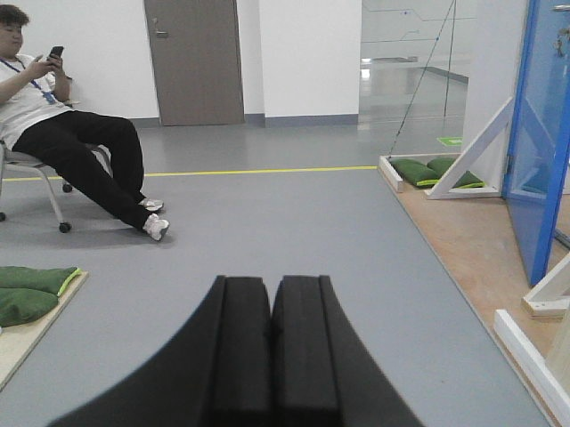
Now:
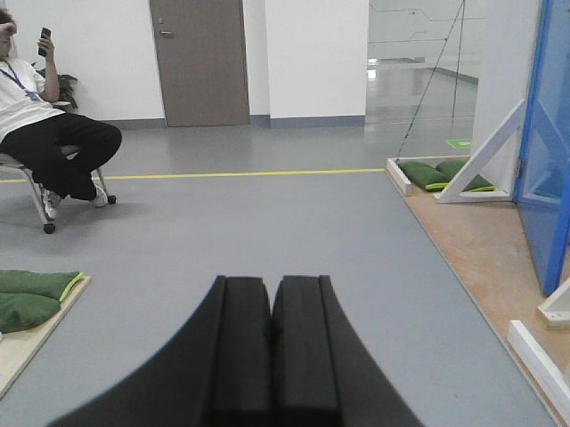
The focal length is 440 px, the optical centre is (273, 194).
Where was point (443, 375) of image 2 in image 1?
[432, 363]
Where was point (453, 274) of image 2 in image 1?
[443, 267]
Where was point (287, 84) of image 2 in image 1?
[281, 84]
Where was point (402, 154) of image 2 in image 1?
[394, 152]
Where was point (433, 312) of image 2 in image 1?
[422, 304]
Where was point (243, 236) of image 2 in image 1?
[238, 232]
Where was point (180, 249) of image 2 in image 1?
[176, 245]
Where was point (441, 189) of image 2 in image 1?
[431, 186]
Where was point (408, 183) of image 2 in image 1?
[400, 180]
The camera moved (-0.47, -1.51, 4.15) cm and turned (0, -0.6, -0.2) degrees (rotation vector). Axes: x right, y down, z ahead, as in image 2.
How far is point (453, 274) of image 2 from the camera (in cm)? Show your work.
Match in image 1: (443, 267)
Lens distortion: small
Corrected for the turn = (443, 267) rotated by (0, 0.6, 0.2) degrees = (448, 268)
Shift in y = 268 - 274 = -6 px, too small to triangulate
Depth ≈ 179.1 cm
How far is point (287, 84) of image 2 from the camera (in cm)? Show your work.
Match in image 1: (281, 84)
Lens distortion: small
Corrected for the turn = (281, 84) rotated by (0, 0.6, 0.2) degrees = (286, 84)
Shift in x = 286 - 287 = -1 px, too small to triangulate
Depth ≈ 429.7 cm
